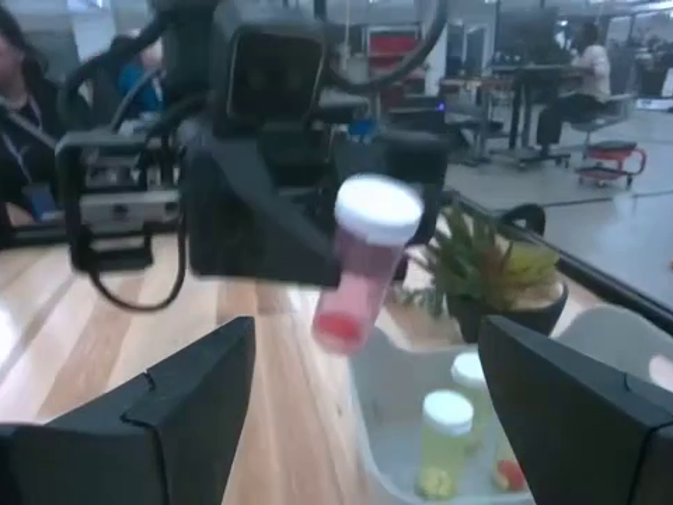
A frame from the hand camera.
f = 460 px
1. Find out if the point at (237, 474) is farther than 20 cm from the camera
Yes.
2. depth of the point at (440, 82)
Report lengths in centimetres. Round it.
421 cm.
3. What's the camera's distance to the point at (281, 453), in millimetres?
310 mm.
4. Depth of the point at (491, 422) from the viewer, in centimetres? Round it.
30 cm.
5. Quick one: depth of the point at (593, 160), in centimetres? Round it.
399 cm.
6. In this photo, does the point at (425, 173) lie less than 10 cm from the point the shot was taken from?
No.
